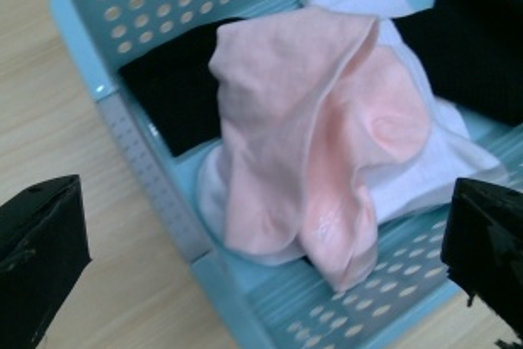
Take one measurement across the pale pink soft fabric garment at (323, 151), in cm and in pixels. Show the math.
Actual span ≈ 15.7 cm
Edges: (312, 7), (335, 289)
Span in pixels = √((335 - 312)² + (289 - 7)²) = 283 px
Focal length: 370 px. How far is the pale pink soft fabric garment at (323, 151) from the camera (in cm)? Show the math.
Distance = focal length × actual span / span in pixels = 370 × 15.7 / 283 = 20.5 cm
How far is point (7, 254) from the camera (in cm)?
6.3
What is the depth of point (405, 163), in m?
0.212
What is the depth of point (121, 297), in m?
0.217
